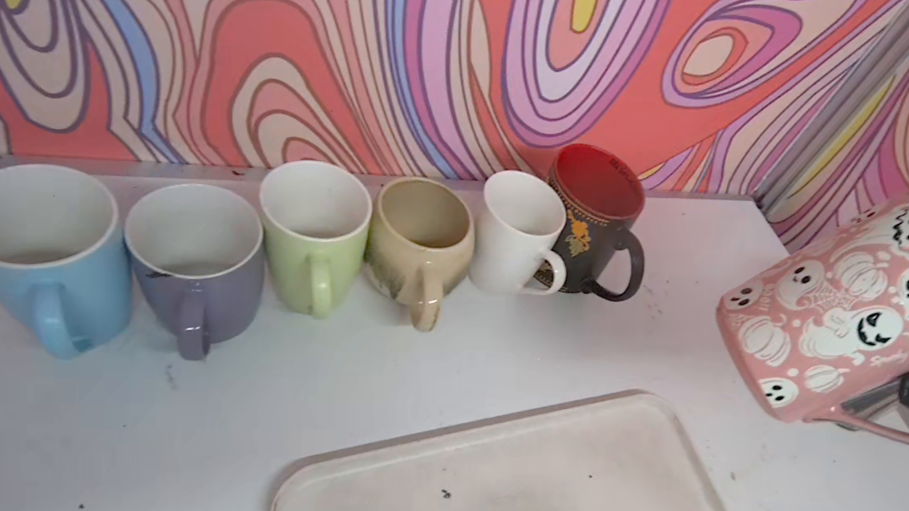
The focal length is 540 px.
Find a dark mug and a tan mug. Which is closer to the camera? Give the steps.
Dark mug: pixel (603, 199), depth ≈ 56.6 cm
Tan mug: pixel (419, 248), depth ≈ 44.6 cm
Comparison: 44.6 < 56.6
Closer: tan mug
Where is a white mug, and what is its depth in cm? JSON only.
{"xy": [515, 236], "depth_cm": 48.4}
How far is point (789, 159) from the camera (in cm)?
85.2
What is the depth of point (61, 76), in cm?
45.5
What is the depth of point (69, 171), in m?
0.357
